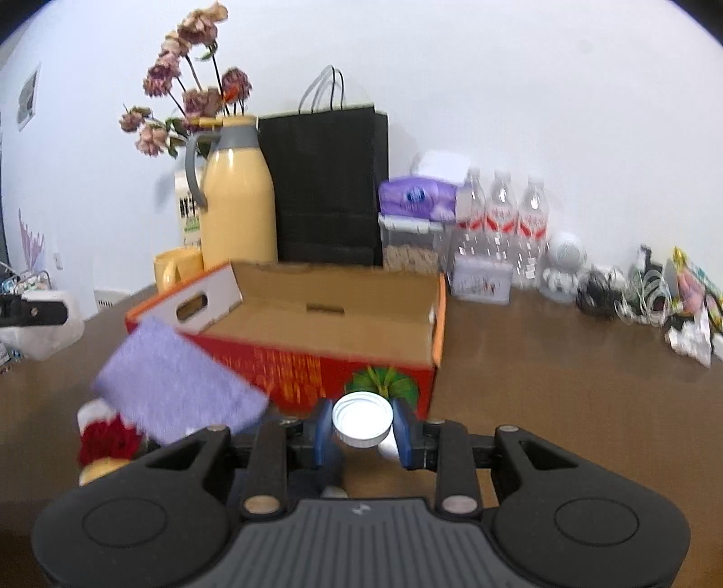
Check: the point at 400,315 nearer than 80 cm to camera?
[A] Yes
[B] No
A
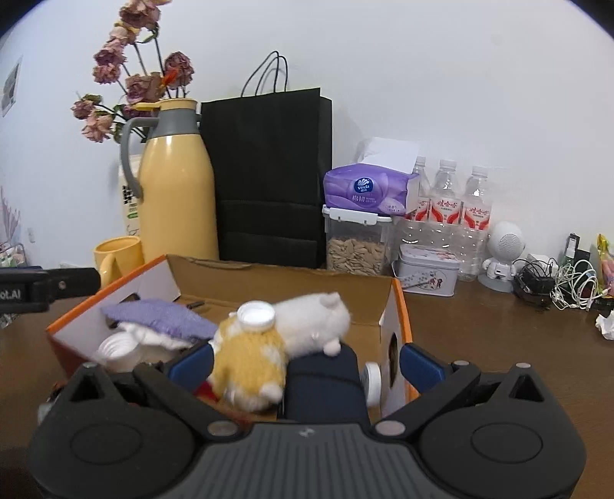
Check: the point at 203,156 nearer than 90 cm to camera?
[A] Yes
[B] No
A
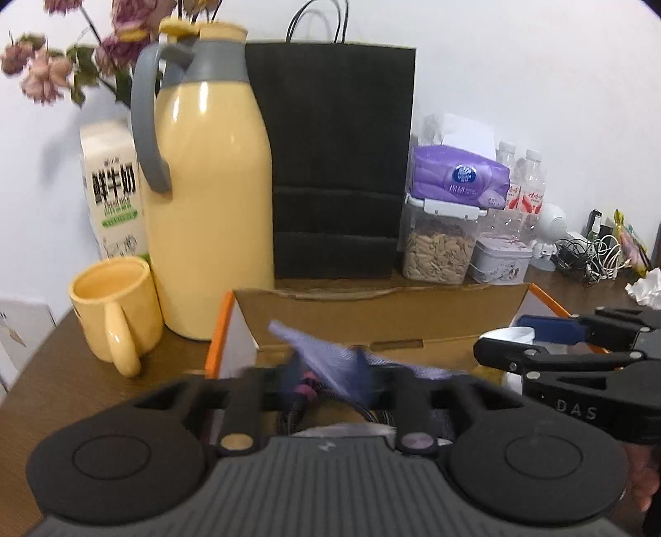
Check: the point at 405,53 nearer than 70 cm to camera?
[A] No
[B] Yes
B
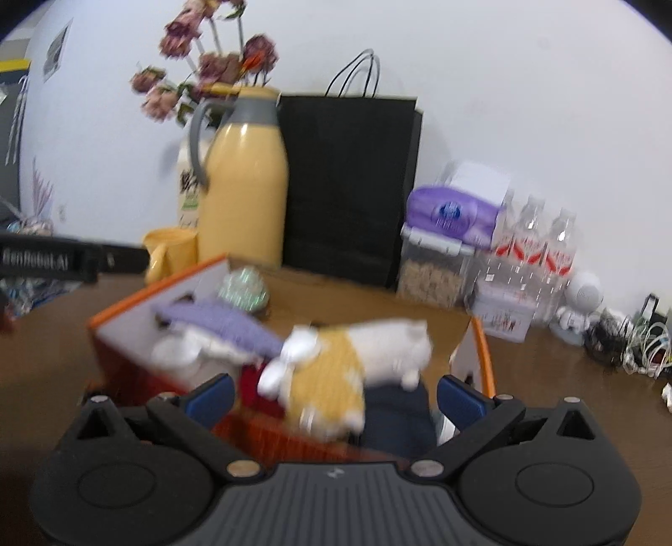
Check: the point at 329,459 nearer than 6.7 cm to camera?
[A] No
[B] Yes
A
